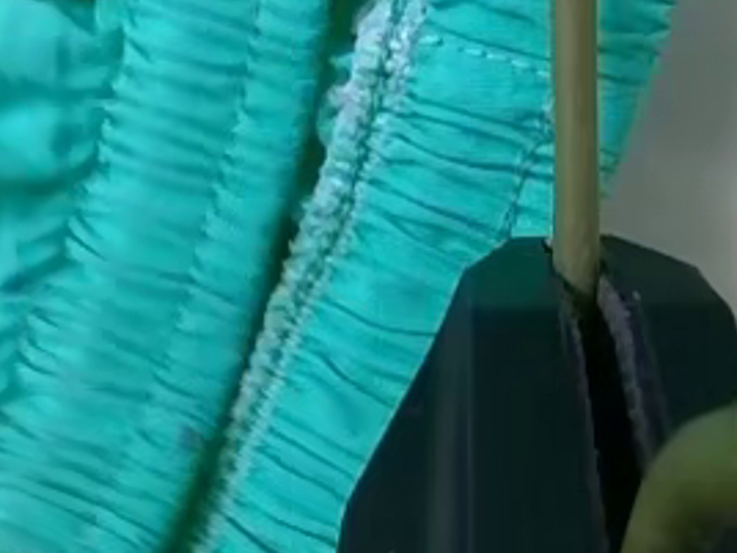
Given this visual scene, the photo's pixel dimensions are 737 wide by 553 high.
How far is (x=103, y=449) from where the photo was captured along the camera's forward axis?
0.11 m

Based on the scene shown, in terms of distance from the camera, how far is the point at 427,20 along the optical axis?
9.6 cm

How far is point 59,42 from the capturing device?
10.6 cm

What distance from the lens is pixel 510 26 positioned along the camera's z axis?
0.09 meters

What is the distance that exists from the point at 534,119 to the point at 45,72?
0.156 feet

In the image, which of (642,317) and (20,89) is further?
(20,89)

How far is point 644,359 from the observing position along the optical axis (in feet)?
0.23

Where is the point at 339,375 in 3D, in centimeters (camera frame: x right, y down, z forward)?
(-0.2, 0.9, 10.1)

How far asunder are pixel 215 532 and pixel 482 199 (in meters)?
0.04

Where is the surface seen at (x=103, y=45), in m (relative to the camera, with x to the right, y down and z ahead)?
(-0.025, -0.022, 0.106)

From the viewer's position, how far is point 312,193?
0.338 feet

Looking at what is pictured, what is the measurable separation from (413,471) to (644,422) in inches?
0.57

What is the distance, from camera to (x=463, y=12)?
3.76 inches

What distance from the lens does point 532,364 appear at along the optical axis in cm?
7.1

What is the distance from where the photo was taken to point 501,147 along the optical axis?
0.10 meters

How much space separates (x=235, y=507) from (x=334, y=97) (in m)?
0.04

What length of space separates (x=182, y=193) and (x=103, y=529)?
3.2 centimetres

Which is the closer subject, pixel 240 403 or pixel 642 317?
pixel 642 317

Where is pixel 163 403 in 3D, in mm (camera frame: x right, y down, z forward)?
(-19, 12, 106)

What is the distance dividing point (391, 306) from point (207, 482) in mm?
24
